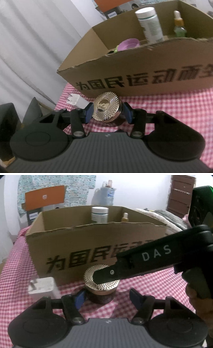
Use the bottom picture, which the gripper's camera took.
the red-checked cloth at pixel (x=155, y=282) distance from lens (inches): 8.6
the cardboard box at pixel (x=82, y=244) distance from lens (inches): 6.2
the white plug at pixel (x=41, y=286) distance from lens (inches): 5.0
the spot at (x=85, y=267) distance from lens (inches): 7.6
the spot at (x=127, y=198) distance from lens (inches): 75.3
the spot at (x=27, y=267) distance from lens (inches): 8.6
